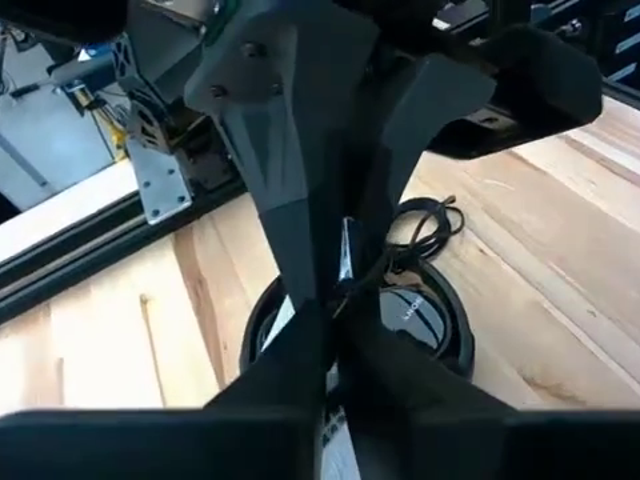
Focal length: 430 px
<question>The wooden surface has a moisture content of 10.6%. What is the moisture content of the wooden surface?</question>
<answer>10.6%</answer>
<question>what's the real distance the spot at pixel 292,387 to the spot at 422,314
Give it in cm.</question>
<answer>Approx. 25.7 cm</answer>
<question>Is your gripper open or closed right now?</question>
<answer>Closed, or nearly so</answer>
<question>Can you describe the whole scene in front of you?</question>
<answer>Dark mechanical parts fill much of the view above a pale wooden surface. A round black object with a grey inner area sits on the wood beside a coiled black cable. Dark metal rails and a bracket with holes are along the left side, with a pale floor beyond.</answer>
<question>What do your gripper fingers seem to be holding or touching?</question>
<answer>Seemingly a thin dark cord</answer>
